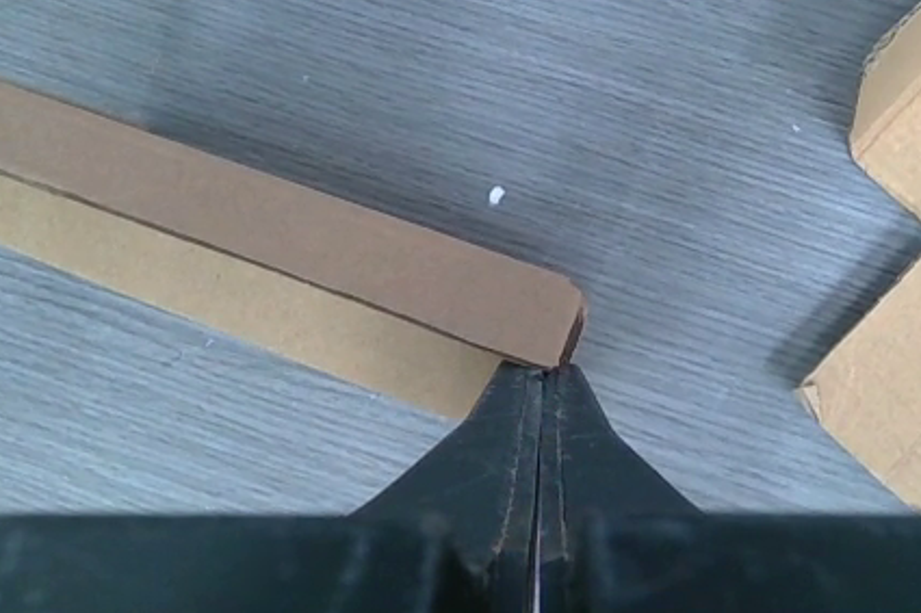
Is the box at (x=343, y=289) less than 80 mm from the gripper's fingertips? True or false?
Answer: True
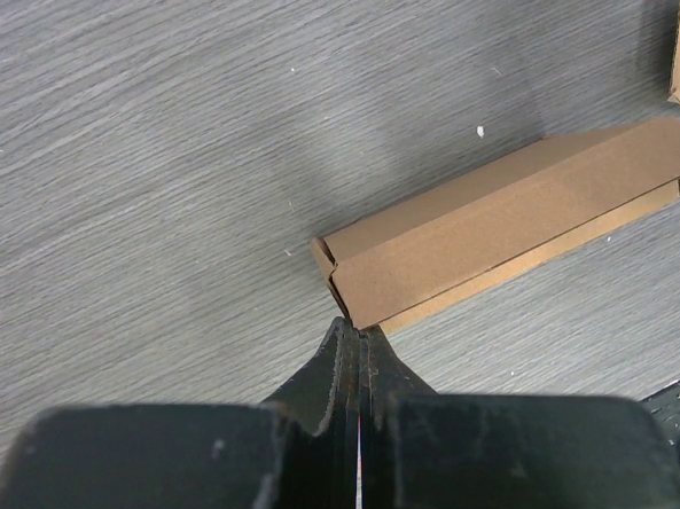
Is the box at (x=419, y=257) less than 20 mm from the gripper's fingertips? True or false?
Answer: False
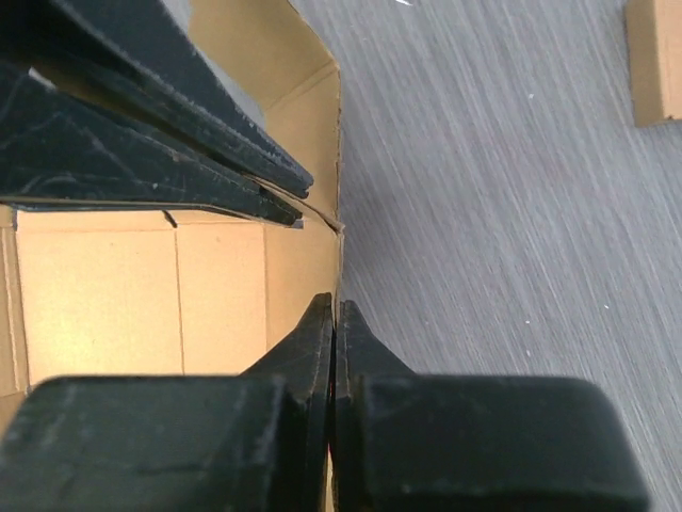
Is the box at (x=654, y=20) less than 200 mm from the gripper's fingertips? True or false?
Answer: False
